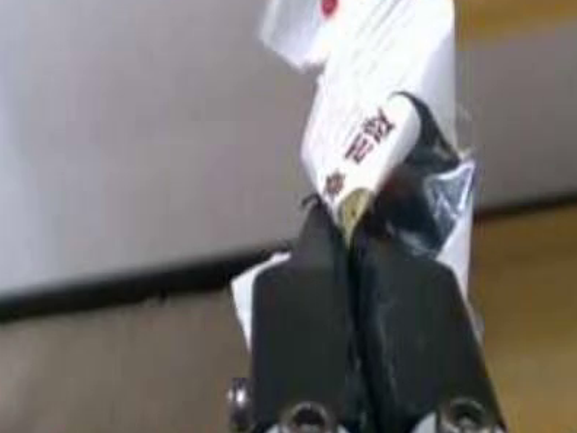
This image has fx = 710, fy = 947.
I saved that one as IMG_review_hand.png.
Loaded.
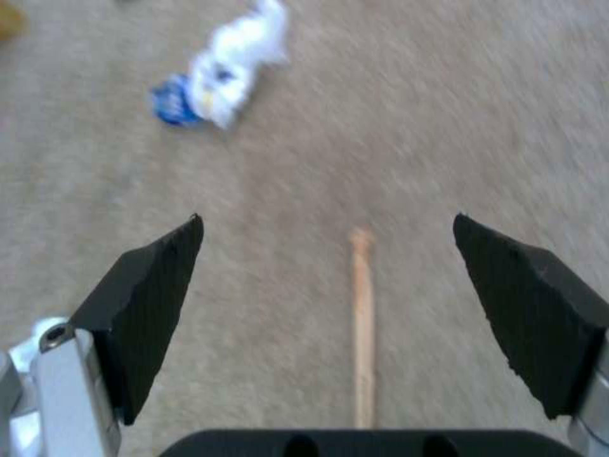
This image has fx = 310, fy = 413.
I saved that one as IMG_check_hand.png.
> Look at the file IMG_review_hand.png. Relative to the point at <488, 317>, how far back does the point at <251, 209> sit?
380 mm.
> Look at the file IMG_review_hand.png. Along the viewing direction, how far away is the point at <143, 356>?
1101 mm.
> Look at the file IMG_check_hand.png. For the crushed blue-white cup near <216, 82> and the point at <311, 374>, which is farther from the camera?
The crushed blue-white cup near <216, 82>.
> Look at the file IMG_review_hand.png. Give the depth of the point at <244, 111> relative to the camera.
1104 mm.
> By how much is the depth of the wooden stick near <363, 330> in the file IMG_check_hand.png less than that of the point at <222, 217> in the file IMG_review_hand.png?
882 mm.
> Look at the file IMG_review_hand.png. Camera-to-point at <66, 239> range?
1227 mm.
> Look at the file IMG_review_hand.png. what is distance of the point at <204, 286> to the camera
1208 mm.
